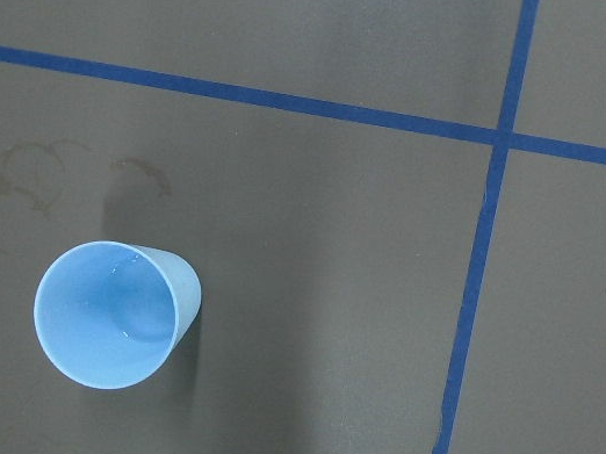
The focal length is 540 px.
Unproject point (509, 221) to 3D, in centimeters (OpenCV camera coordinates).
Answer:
(13.2, -0.4, 34.1)

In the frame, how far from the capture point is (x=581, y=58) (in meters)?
0.33

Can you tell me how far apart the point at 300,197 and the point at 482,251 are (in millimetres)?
122

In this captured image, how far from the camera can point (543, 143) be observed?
33.8 centimetres

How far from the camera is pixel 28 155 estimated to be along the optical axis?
0.36m

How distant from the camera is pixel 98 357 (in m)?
0.31

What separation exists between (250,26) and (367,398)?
25.5 cm

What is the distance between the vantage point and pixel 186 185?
0.36m

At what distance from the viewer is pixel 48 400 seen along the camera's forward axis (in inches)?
14.49

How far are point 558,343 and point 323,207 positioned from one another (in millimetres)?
175

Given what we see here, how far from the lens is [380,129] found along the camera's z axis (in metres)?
0.34

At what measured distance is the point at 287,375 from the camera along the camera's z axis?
0.35m

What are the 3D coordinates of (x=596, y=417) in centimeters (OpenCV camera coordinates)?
(18.9, 12.3, 33.9)

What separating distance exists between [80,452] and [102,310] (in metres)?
0.11

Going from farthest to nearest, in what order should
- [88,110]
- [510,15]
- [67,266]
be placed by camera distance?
[88,110], [510,15], [67,266]

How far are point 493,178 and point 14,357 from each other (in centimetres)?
34.3

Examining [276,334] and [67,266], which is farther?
[276,334]

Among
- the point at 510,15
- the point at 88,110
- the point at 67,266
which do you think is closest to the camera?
the point at 67,266

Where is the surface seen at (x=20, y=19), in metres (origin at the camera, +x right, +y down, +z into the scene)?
(-0.189, -0.139, 0.362)

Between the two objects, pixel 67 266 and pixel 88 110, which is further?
pixel 88 110

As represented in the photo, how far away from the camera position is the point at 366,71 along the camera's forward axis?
345mm

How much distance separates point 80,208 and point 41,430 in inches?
6.14
